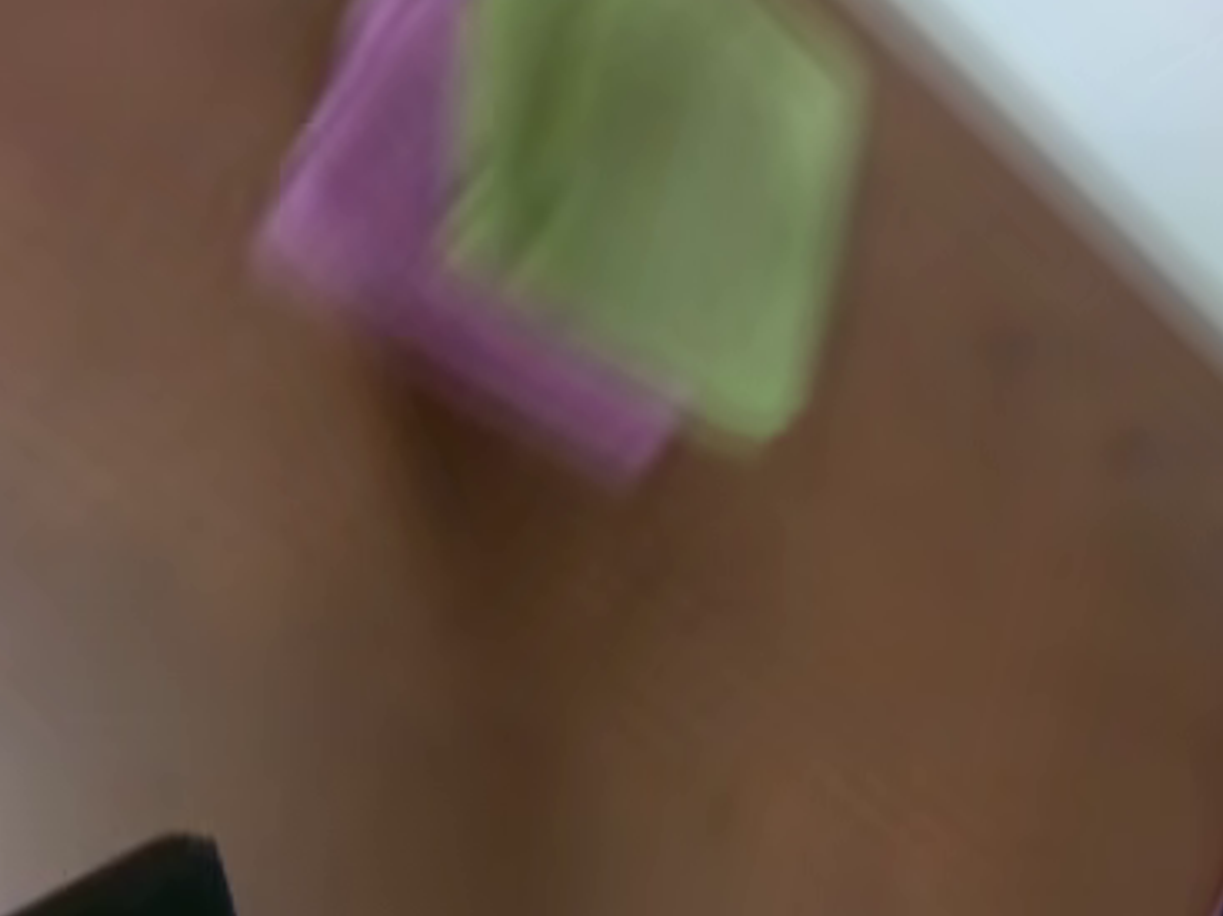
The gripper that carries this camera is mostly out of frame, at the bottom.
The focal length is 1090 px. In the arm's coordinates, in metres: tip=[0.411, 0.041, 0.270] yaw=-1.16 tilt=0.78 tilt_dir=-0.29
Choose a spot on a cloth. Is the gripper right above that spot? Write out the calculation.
Cloth: at (664, 94)
Spot straight below the gripper: (216, 704)
Gap right in the picture ≈ 0.106 m
Gap up in the picture ≈ 0.191 m
Picture right, in the arm's axes = (cos(yaw), sin(yaw)) = (cos(-1.16), sin(-1.16)) = (0.399, -0.917)
Picture up, in the arm's axes = (-sin(yaw), cos(yaw)) = (0.917, 0.399)
Move = gap right × picture right + gap up × picture up = 0.106 × (0.399, -0.917) + 0.191 × (0.917, 0.399) = (0.217, -0.021) m
New position = tip + move = (0.411, 0.041) + (0.217, -0.021) = (0.628, 0.020) m
Length of the move = √(0.217² + (-0.021)²) = 0.218 m
Lined up (within 0.02 m)? 0.218 ≥ 0.02, so no
